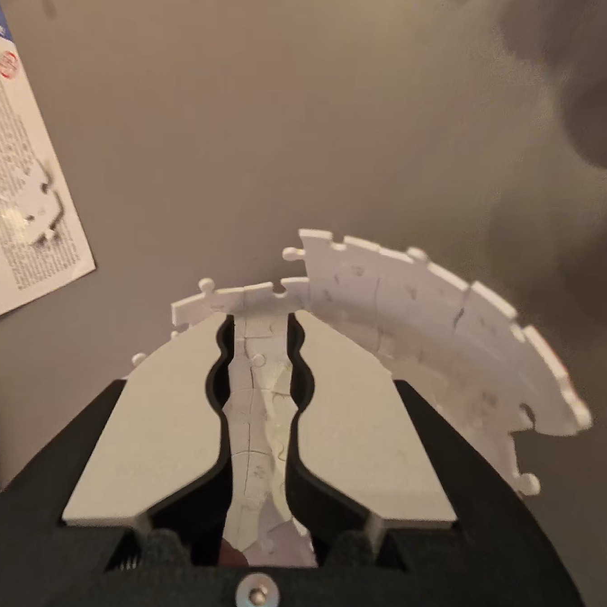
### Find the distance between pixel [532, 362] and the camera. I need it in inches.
4.2 inches

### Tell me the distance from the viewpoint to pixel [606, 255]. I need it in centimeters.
14.0 centimeters

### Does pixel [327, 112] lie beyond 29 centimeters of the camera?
No

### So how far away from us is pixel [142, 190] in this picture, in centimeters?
17.3 centimeters

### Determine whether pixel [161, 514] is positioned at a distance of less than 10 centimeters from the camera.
Yes

